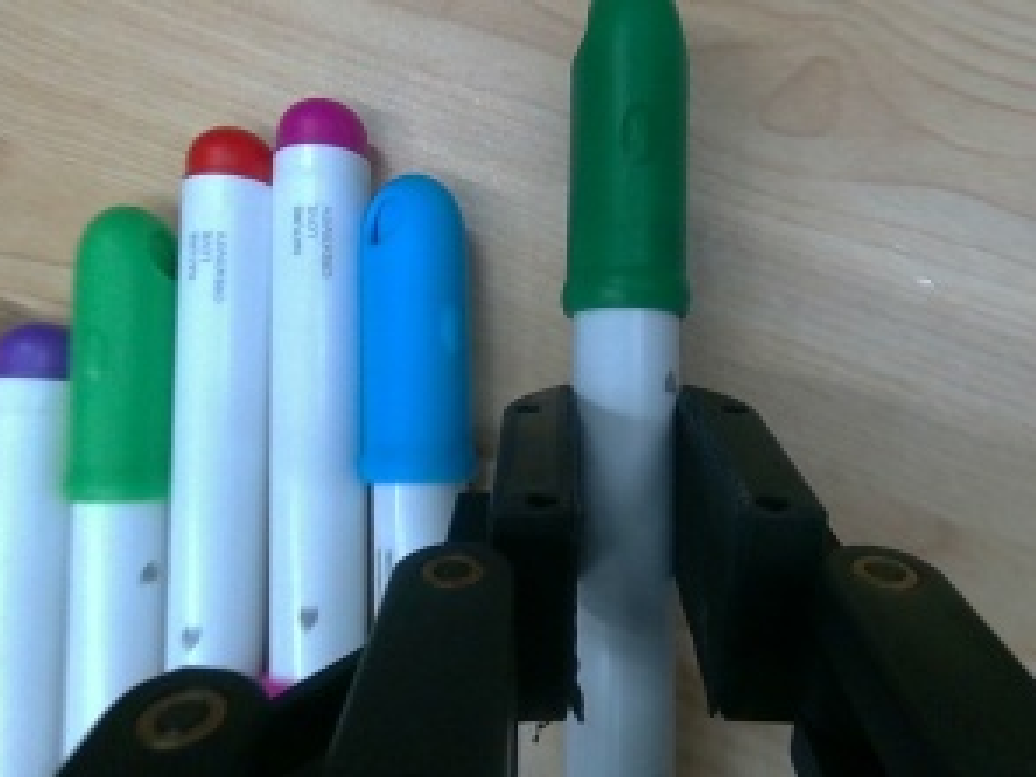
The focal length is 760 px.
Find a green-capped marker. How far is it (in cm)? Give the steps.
Location: (621, 264)
Endpoints: (572, 159), (684, 159)
Span in the image = 684 − 572 = 112 px
Physical span ≈ 1.4 cm
Depth = focal length × physical span / span in the image = 760 × 1.4 / 112 = 9.5 cm
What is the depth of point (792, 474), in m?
0.079
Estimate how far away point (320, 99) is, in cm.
11.9
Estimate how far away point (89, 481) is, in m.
0.116
